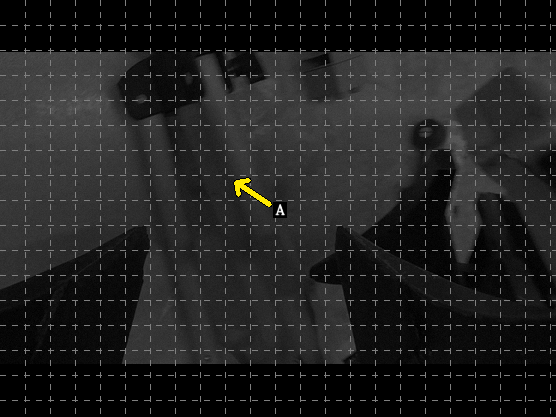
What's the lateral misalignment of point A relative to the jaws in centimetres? Left 0.4 cm
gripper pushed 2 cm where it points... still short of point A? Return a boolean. True
